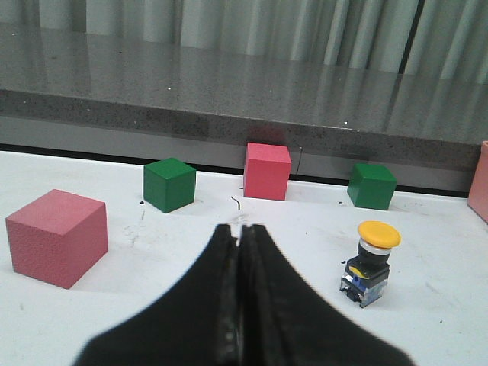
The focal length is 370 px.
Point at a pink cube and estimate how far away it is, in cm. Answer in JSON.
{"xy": [56, 232], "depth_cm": 31.3}
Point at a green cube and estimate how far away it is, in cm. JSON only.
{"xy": [170, 179], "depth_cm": 44.8}
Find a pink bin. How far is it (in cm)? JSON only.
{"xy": [476, 192], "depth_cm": 56.1}
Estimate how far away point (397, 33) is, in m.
1.110
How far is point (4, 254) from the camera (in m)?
0.365
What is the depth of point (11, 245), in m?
0.332
